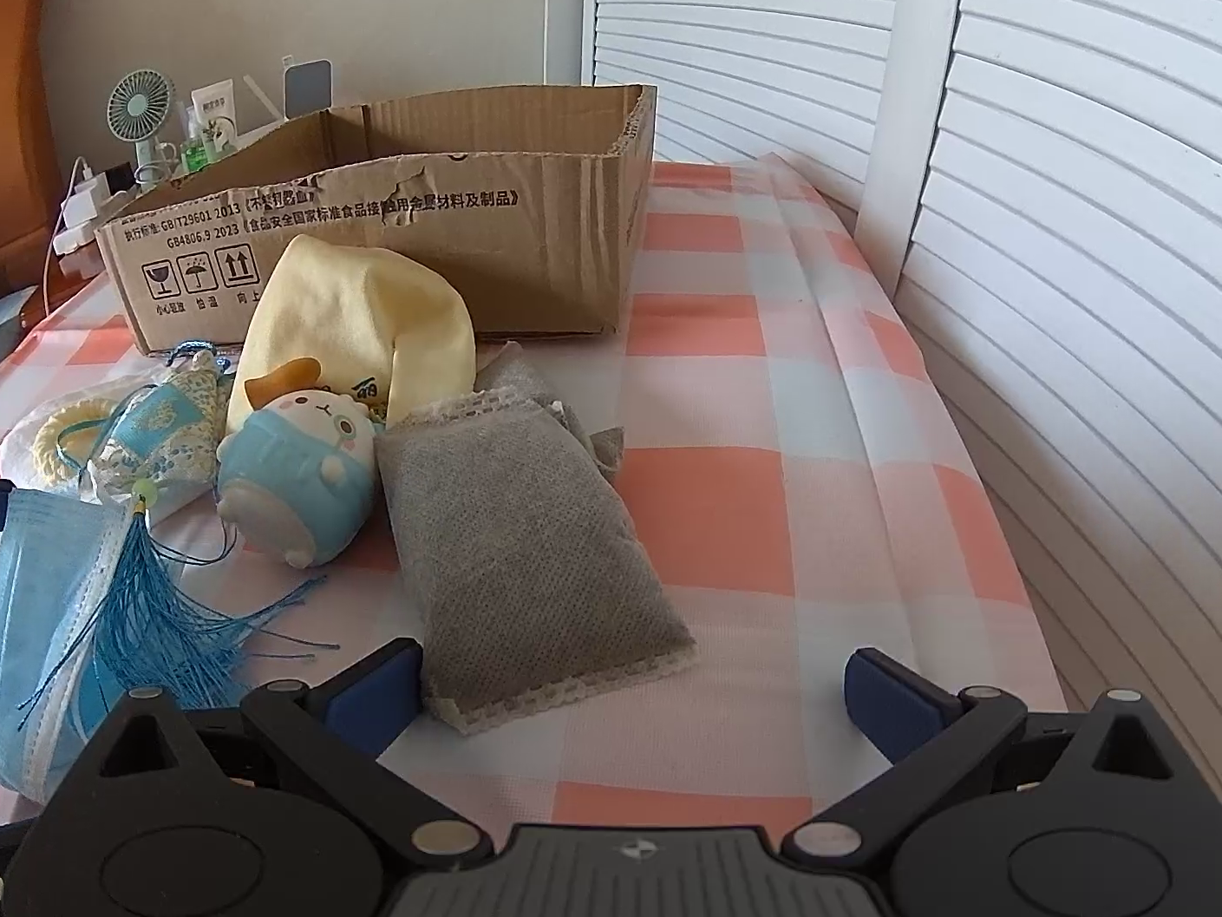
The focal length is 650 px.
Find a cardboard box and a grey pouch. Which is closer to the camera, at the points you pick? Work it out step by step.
Cardboard box: at (512, 190), depth ≈ 20.8 cm
Grey pouch: at (537, 589), depth ≈ 14.5 cm
Compare the depths: 14.5 < 20.8
Closer to the camera: grey pouch
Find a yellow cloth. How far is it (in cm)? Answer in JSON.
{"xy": [388, 330], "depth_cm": 19.3}
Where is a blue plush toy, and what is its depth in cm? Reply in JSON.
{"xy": [296, 475], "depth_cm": 14.7}
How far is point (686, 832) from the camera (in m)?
0.057
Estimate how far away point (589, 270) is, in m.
0.230
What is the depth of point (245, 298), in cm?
23.6
